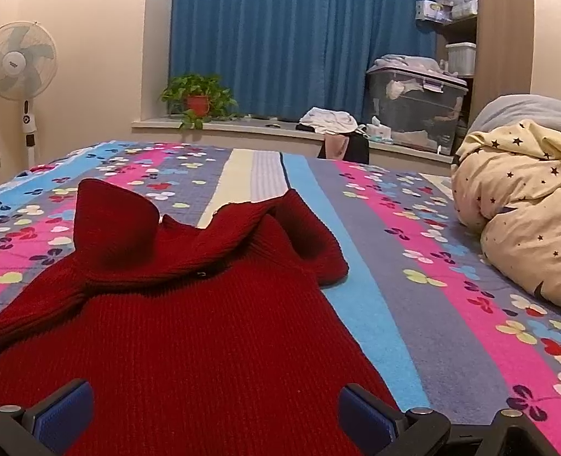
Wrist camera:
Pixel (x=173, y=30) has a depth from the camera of 2.59m.
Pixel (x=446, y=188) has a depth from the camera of 1.62m.
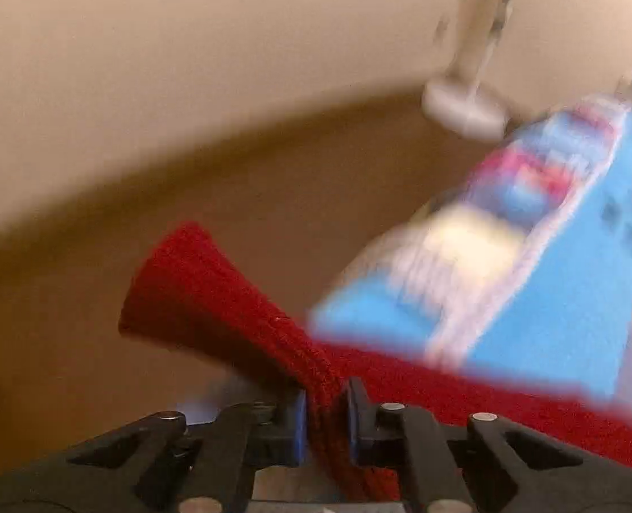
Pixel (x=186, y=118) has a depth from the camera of 1.04m.
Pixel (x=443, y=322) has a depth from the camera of 0.26m.
